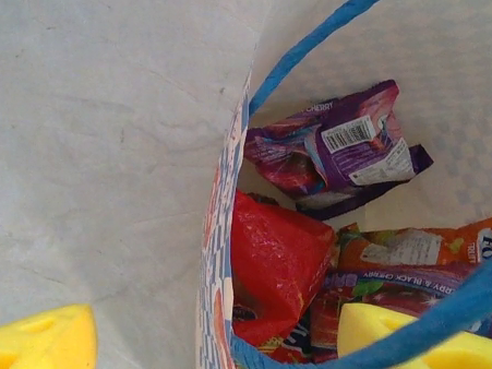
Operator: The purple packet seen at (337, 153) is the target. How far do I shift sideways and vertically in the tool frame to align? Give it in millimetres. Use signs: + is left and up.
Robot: [-89, -56]
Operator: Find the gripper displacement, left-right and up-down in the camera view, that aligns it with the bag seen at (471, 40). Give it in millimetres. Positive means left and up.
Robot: [-135, 33]
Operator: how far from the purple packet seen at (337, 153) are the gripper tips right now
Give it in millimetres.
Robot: 239
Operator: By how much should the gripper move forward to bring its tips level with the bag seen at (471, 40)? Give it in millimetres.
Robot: 160
